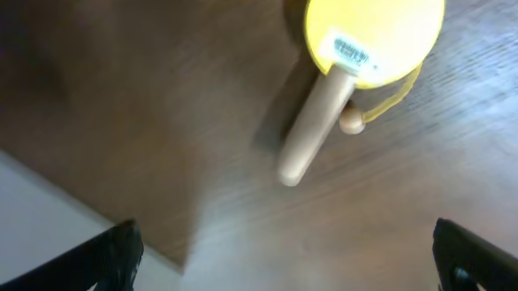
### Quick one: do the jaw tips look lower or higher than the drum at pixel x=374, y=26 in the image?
lower

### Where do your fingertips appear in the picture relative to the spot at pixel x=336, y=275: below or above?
above

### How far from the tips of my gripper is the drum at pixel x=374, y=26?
79 millimetres

